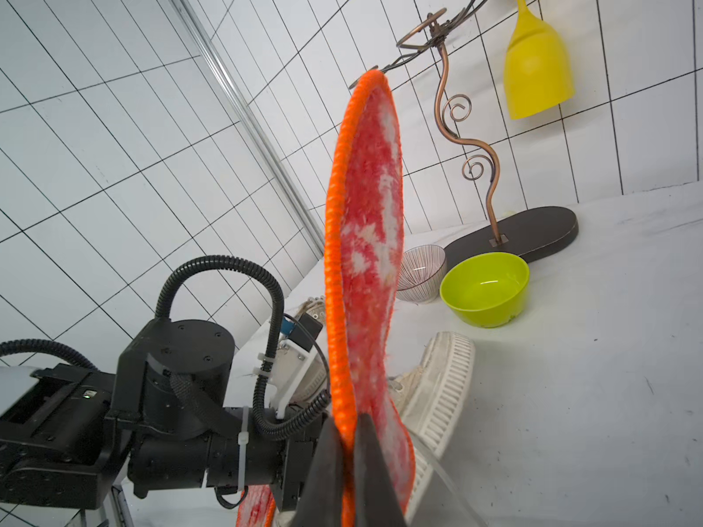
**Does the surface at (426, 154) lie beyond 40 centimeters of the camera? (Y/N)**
Y

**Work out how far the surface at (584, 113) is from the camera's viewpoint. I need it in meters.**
0.446 meters

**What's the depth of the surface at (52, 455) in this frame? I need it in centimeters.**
17.5 centimeters

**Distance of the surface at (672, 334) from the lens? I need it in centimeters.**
28.4 centimeters

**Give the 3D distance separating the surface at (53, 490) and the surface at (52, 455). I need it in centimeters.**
2.3 centimeters

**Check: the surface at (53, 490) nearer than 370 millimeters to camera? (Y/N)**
Y

